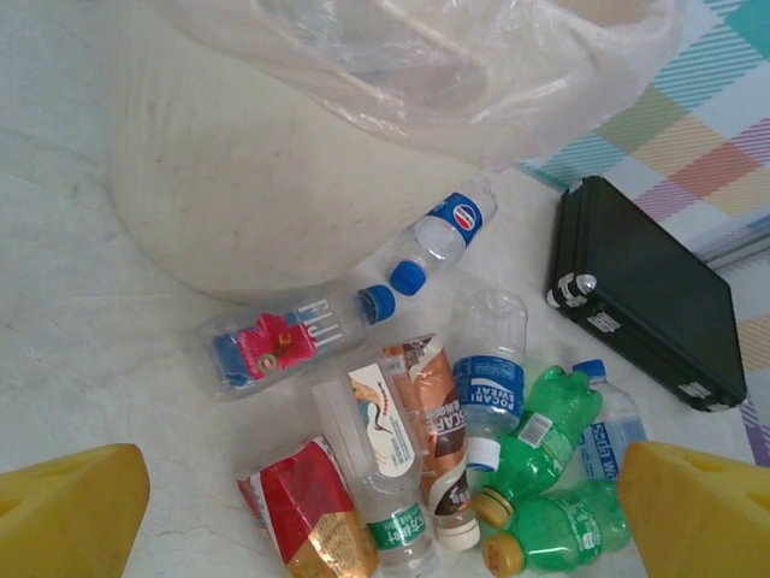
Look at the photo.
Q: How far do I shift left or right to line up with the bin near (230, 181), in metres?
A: 0.074 metres to the left, roughly.
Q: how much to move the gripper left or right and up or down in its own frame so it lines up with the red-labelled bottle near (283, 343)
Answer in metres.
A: It's 0.064 metres to the left and 0.100 metres down in the gripper's frame.
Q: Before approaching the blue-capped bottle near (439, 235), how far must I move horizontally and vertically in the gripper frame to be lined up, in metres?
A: The alignment correction needed for the blue-capped bottle near (439, 235) in the gripper frame is 0.058 metres to the right and 0.077 metres down.
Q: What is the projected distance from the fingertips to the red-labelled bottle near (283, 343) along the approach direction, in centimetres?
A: Still 20.4 centimetres.
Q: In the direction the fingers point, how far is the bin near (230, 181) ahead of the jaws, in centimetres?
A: About 16.6 centimetres.
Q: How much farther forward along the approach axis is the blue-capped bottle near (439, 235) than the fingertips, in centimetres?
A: About 35.6 centimetres, forward only.
